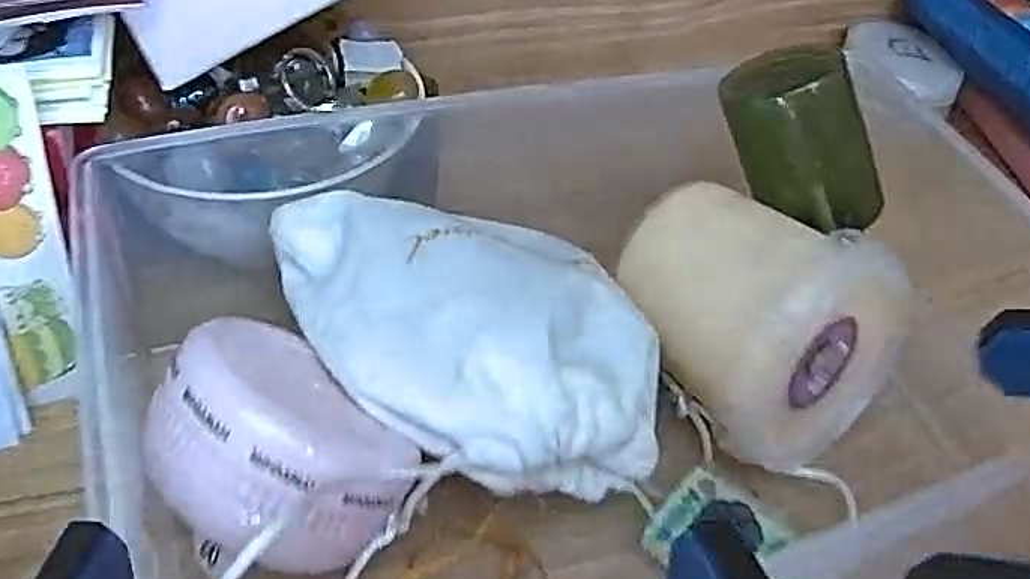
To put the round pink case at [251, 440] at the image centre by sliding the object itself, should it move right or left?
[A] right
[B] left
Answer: [A] right
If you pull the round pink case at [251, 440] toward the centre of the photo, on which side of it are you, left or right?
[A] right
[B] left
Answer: [A] right
